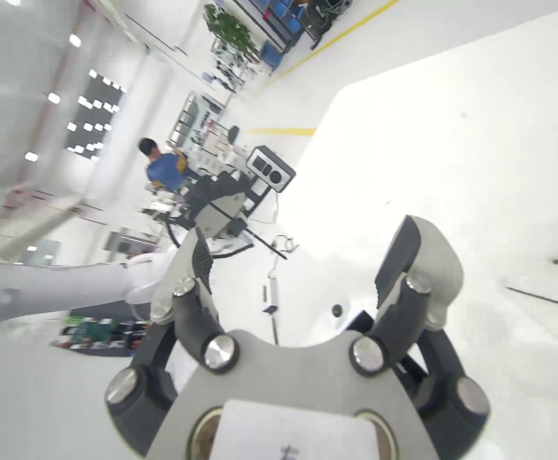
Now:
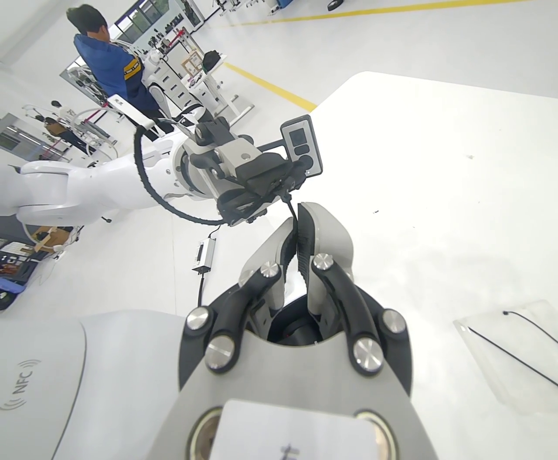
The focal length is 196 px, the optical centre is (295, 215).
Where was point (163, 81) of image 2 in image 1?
[206, 163]
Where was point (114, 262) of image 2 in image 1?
hidden
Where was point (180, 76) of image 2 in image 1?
[216, 155]
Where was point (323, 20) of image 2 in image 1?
[309, 61]
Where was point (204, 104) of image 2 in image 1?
[239, 168]
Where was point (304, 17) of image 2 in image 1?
[294, 66]
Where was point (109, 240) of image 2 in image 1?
hidden
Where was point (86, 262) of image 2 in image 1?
hidden
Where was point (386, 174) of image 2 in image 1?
[385, 165]
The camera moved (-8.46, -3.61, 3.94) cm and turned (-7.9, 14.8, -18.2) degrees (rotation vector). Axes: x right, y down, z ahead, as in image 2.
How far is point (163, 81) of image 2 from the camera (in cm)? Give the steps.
Match in image 1: (206, 163)
Lens distortion: small
With the camera's turn undone = (206, 163) rotated by (7.9, -14.8, 18.2) degrees = (160, 81)
Disparity in x = 160 - 163 = -3 px, too small to triangulate
Depth: about 299.4 cm
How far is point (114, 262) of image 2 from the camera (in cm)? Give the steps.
Match in image 1: hidden, so can't triangulate
Depth: about 234.8 cm
